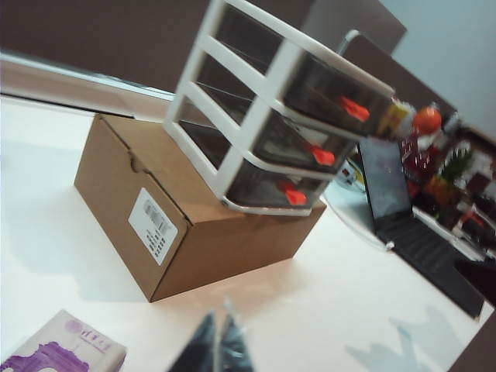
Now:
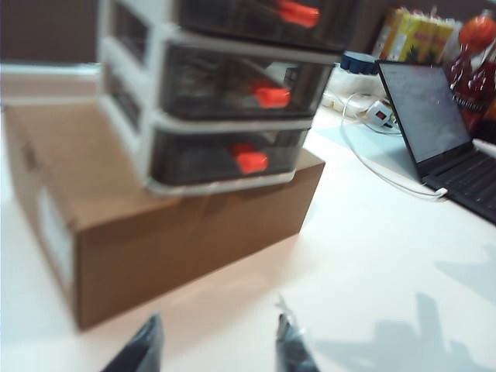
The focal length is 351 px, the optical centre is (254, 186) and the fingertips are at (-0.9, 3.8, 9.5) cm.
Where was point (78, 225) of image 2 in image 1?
[192, 219]
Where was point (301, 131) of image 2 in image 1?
[323, 181]
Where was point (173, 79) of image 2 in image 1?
[268, 133]
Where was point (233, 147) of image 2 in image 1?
[280, 184]
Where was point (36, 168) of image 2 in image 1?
[135, 171]
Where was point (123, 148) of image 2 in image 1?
[197, 167]
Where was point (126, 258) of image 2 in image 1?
[203, 250]
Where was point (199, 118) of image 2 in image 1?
[273, 162]
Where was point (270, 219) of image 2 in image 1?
[283, 242]
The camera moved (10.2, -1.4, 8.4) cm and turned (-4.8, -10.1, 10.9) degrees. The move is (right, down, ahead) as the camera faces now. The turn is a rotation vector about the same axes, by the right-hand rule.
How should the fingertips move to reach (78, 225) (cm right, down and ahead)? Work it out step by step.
Same point in image 1: (192, 219)
Lens distortion: small
With the camera's turn undone = (192, 219) rotated by (4.8, 10.1, -10.9) degrees = (259, 194)
Disparity in x = 259 - 78 = 181 px
Pixels from centre = 259 - 254 = 5 px
Depth = (focal length * move right - pixels from centre * move ahead) / disparity = (351 * 10.2 - 5 * 8.4) / 181 = (3580.2 - 42) / 181 = 3538.2 / 181 = 19.5 cm
Right of the camera = (x - centre x) * depth / focal length = (78 - 254) * 19.5 / 351 = -9.8 cm
Down from the camera = (y - centre y) * depth / focal length = (225 - 186) * 19.5 / 351 = 2.2 cm
Offset = (right, down, depth) - fingertips = (-9.8, 2.2, 19.5) - (-0.9, 3.8, 9.5) = (-8.9, -1.6, 10.0) cm
If I closed now, would that point be between the fingertips? no
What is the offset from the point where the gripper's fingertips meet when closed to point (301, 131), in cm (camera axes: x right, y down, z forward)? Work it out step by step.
Same point in image 1: (323, 181)
Lens distortion: small
With the camera's turn undone = (323, 181) rotated by (4.8, 10.1, -10.9) degrees = (385, 131)
Disparity in x = 385 - 301 = 84 px
Pixels from centre = 385 - 254 = 131 px
Depth = (focal length * move right - pixels from centre * move ahead) / disparity = (351 * 10.2 - 131 * 8.4) / 84 = (3580.2 - 1100.4) / 84 = 2479.8 / 84 = 29.5 cm
Right of the camera = (x - centre x) * depth / focal length = (301 - 254) * 29.5 / 351 = 4.0 cm
Down from the camera = (y - centre y) * depth / focal length = (131 - 186) * 29.5 / 351 = -4.6 cm
Offset = (right, down, depth) - fingertips = (4.0, -4.6, 29.5) - (-0.9, 3.8, 9.5) = (4.9, -8.4, 20.0) cm
If I closed now, would that point be between the fingertips? no
